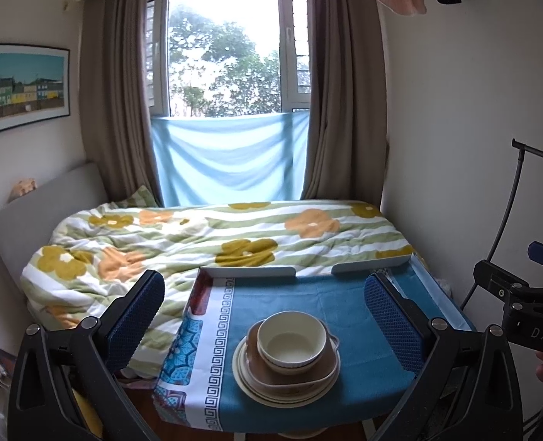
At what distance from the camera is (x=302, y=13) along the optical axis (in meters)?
1.162

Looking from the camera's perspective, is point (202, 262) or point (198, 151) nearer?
point (202, 262)

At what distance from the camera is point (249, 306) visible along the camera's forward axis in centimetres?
54.6

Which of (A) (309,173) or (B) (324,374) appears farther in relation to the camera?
(A) (309,173)

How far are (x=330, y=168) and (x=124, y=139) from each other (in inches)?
57.48

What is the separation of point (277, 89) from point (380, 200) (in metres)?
1.070

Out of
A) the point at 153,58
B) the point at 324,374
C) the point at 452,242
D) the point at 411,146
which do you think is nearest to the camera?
the point at 324,374

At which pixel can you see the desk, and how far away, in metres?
[342,308], 0.530 metres

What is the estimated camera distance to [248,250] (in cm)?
106.7

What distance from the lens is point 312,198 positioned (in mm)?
1613

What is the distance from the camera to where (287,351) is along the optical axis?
343 mm

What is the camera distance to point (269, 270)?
2.088 ft

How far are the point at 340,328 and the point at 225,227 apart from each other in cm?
90.4

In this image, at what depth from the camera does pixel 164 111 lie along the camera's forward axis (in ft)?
4.823

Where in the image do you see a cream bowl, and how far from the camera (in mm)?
(292, 341), 356 mm

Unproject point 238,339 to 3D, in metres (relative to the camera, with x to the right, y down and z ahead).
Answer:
(-0.068, 0.254, 0.456)

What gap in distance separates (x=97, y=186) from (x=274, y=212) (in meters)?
1.276

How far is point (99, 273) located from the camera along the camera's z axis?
816mm

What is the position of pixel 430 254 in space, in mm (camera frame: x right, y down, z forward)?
(784, 181, 975)
